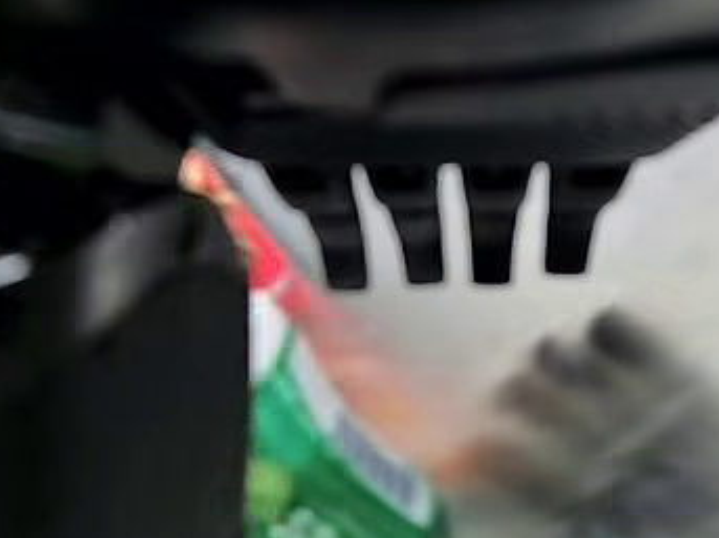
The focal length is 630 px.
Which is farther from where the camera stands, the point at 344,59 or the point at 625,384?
the point at 625,384

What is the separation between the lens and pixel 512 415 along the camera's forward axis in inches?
7.49

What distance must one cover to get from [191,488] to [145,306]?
0.080ft

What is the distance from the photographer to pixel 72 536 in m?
0.066

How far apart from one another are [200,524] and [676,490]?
11.1 centimetres

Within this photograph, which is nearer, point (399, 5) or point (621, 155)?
point (399, 5)

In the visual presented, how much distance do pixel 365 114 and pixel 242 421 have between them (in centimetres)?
4.1

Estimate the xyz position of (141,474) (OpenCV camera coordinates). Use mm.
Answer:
(-22, 22, 71)

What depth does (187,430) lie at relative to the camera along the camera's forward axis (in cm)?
7.5

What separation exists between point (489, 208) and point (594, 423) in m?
0.082

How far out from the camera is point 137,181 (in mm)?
68

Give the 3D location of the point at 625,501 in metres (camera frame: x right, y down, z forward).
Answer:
(0.065, 0.057, 0.144)

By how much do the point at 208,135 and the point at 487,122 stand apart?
0.030 m

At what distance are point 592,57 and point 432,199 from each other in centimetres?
6.4

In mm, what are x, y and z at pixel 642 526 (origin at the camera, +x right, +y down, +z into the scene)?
(67, 62, 139)

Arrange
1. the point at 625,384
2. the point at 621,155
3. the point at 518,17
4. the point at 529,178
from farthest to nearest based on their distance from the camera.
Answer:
the point at 625,384 → the point at 529,178 → the point at 621,155 → the point at 518,17

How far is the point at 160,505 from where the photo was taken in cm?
7.4

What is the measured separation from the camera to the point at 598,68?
0.056 metres

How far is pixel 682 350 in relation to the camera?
0.161 m

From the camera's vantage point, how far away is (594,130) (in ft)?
0.225

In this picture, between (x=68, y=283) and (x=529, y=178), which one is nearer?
(x=68, y=283)

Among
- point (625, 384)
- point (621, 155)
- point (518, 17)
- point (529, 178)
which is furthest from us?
point (625, 384)

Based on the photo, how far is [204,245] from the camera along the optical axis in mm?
71
